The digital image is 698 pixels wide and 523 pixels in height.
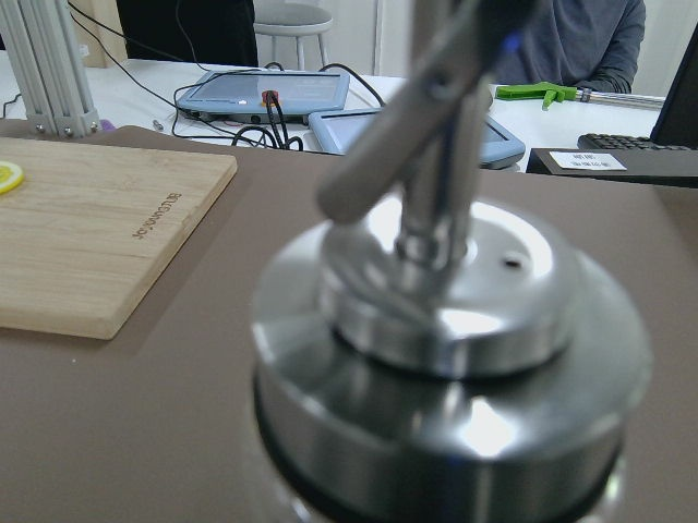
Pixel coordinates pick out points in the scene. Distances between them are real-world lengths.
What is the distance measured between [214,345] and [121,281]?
0.08 m

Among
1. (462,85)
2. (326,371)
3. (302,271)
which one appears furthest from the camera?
(302,271)

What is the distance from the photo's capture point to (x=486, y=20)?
0.291ft

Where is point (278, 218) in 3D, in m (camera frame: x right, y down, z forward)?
(-0.060, -0.035, 0.423)

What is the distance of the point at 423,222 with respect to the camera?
0.380ft

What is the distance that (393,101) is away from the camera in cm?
9.9

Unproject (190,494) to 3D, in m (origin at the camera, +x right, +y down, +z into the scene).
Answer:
(-0.071, 0.105, 0.225)

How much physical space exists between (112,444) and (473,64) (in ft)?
0.79

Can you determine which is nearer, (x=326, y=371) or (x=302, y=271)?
(x=326, y=371)

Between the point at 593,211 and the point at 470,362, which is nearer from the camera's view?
the point at 470,362

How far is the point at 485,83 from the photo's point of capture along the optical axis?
9.6 cm

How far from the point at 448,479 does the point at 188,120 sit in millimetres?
880

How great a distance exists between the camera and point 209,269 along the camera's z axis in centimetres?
36.2

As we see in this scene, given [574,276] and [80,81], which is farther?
[80,81]

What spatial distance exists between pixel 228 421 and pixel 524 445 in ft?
0.61

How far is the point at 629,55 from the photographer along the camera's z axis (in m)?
1.33

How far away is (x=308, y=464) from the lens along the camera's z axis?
0.12 meters

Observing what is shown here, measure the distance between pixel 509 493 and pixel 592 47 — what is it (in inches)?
58.84

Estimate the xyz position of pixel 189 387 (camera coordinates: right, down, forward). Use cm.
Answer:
(-8.8, 6.9, 27.4)

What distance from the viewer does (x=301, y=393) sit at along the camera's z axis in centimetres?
11.1

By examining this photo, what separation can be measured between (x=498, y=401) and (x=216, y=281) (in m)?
0.27

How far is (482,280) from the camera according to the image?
0.390 ft

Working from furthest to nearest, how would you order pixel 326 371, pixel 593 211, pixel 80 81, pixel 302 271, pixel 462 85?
pixel 80 81, pixel 593 211, pixel 302 271, pixel 326 371, pixel 462 85
